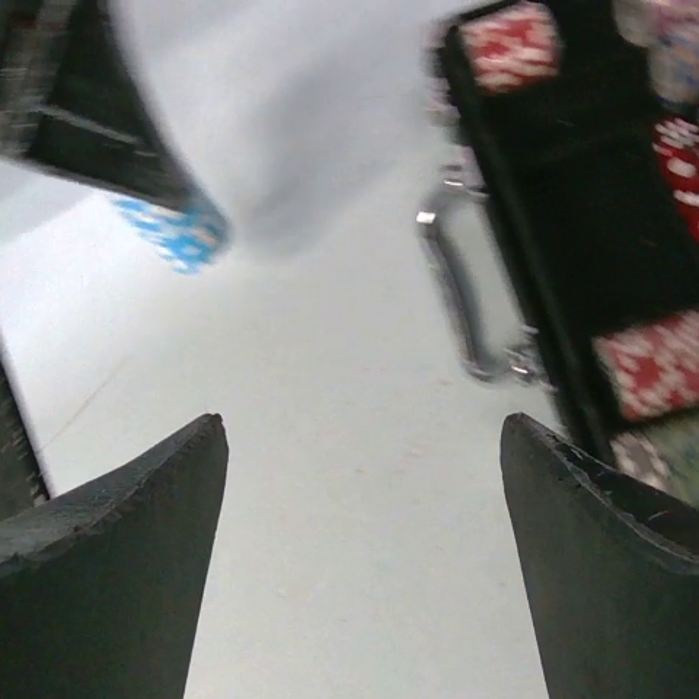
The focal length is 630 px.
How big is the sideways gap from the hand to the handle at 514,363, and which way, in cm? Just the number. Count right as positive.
+7.2
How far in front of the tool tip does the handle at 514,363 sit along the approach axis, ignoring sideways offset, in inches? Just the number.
4.0
